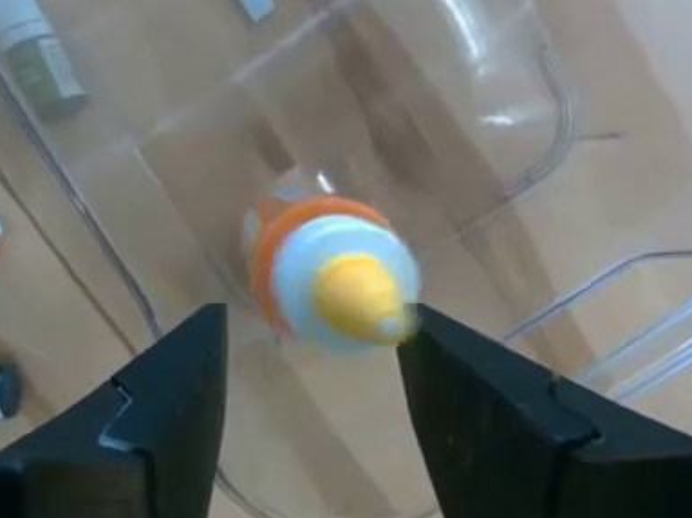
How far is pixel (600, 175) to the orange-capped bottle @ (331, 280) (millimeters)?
167mm

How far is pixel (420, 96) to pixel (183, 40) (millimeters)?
85mm

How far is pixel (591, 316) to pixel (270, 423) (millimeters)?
131mm

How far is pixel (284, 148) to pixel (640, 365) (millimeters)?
165mm

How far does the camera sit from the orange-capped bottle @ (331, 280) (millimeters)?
102mm

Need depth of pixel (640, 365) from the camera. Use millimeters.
249mm

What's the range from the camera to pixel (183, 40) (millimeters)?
192mm

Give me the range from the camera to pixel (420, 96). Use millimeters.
213mm

